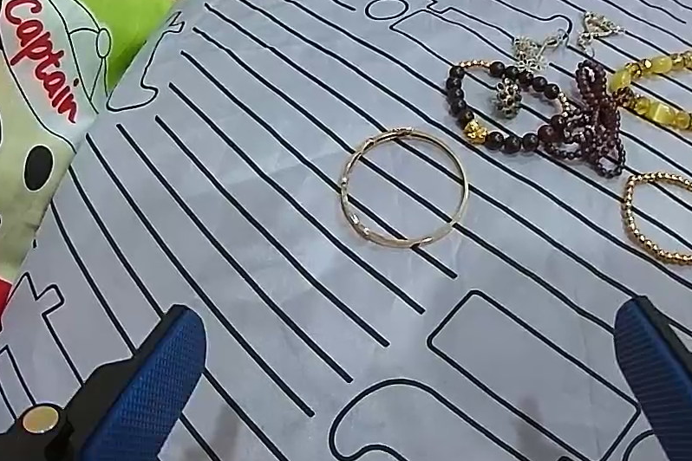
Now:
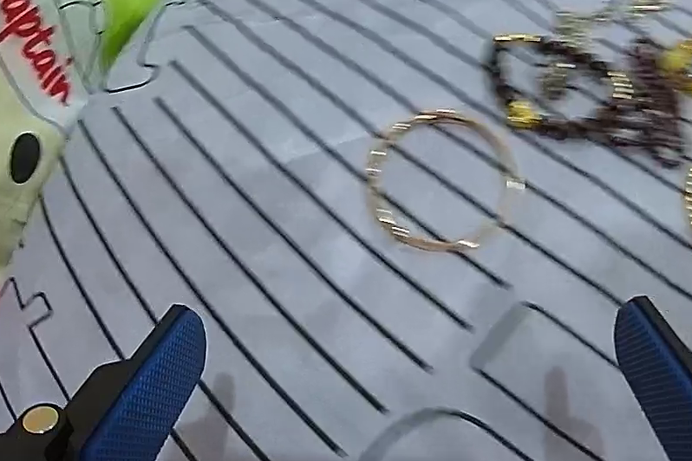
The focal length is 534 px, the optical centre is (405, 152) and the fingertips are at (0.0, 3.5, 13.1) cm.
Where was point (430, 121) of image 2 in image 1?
[396, 138]
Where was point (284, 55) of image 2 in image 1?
[270, 80]
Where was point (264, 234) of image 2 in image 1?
[251, 234]
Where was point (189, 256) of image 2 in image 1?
[186, 253]
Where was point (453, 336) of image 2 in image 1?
[409, 318]
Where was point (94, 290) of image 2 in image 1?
[102, 282]
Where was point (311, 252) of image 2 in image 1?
[291, 249]
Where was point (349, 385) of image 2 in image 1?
[323, 360]
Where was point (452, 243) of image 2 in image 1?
[411, 242]
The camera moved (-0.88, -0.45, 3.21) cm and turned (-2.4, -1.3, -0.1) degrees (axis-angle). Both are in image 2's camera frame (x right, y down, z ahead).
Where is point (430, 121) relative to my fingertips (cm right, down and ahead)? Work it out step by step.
Same point in image 1: (396, 138)
Lens distortion: small
Without the rotation = (396, 138) rotated by (2.4, 1.3, 0.1) degrees = (408, 116)
Disparity in x = 408 - 430 = -22 px
Pixels from centre = 408 - 405 = 3 px
Depth = (focal length × move right - pixels from centre × move ahead) / disparity = (534 × (-0.88) - 3 × 3.21) / (-22) = (-469.92 - 9.63) / (-22) = -479.55 / (-22) = 21.8 cm
Right of the camera = (x - centre x) × depth / focal length = (430 - 405) × 21.8 / 534 = 1.0 cm
Down from the camera = (y - centre y) × depth / focal length = (121 - 152) × 21.8 / 534 = -1.3 cm
From the fingertips = (right, down, depth) - fingertips = (1.0, -1.3, 21.8) - (0.0, 3.5, 13.1) = (1.0, -4.8, 8.7) cm
Is that point where the fingertips would close? no
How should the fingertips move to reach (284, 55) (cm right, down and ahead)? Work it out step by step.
Same point in image 1: (270, 80)
Lens distortion: small
Without the rotation = (270, 80) rotated by (2.4, 1.3, 0.1) degrees = (282, 57)
Disparity in x = 282 - 284 = -2 px, too small to triangulate
Depth ≈ 24.7 cm
Right of the camera ≈ -5.7 cm
Down from the camera ≈ -4.6 cm
From the fingertips = (right, down, depth) - fingertips = (-5.7, -4.6, 24.7) - (0.0, 3.5, 13.1) = (-5.7, -8.1, 11.6) cm
Is that point where the fingertips would close? no
